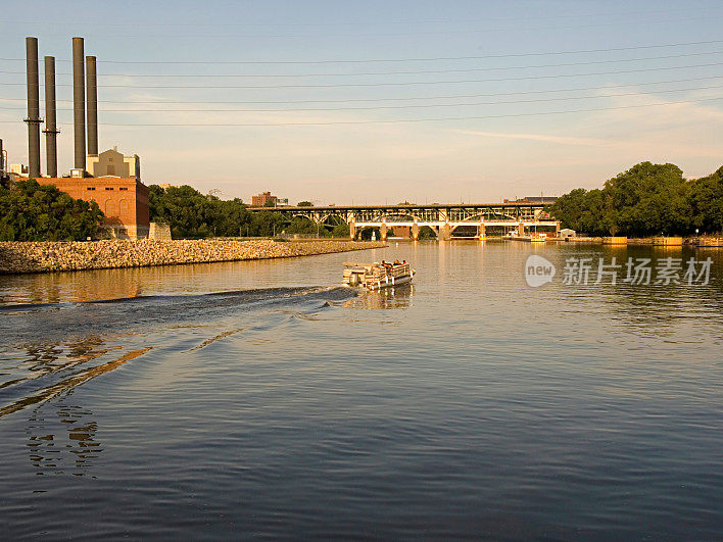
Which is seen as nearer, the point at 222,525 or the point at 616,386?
the point at 222,525

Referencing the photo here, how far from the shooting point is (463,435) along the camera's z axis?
55.8 ft

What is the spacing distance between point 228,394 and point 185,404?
5.49ft

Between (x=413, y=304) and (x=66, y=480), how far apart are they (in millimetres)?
36132

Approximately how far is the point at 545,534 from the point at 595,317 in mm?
30875

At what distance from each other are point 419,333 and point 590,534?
74.8 ft

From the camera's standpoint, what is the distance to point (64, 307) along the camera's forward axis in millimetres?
41762

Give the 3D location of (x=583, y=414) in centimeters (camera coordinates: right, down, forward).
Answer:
(578, 375, 1904)

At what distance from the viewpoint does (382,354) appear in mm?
28248

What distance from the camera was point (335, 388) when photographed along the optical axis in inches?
864

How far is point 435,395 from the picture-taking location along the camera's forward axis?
2103 cm

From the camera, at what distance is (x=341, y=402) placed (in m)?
20.1

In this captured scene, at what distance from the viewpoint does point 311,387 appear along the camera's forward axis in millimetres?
22125

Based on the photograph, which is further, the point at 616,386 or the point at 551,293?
the point at 551,293

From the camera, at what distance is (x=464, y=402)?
20.2 meters

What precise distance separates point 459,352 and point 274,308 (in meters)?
17.8

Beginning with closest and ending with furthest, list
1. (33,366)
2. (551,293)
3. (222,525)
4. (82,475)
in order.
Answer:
(222,525)
(82,475)
(33,366)
(551,293)

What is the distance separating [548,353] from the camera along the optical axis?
93.9 ft

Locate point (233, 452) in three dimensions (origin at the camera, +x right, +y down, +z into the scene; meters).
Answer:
(-2.75, 3.89, 15.47)

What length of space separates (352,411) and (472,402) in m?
3.49

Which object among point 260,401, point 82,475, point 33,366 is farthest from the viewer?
point 33,366

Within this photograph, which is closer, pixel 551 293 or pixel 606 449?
pixel 606 449

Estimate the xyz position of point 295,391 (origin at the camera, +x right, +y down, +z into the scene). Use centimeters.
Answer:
(-196, 359, 2157)
